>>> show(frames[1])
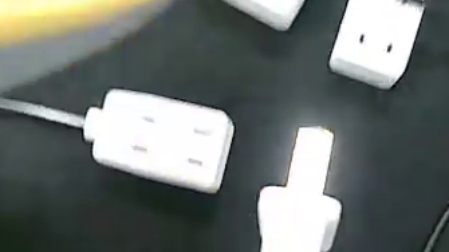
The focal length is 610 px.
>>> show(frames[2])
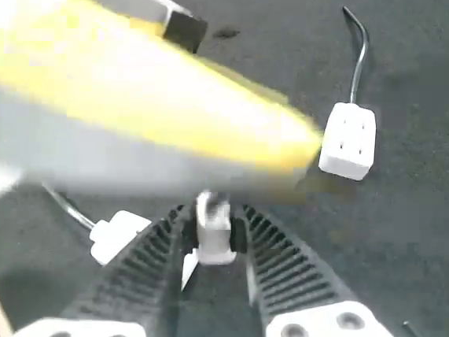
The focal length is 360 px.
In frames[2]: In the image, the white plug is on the right.
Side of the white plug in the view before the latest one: left.
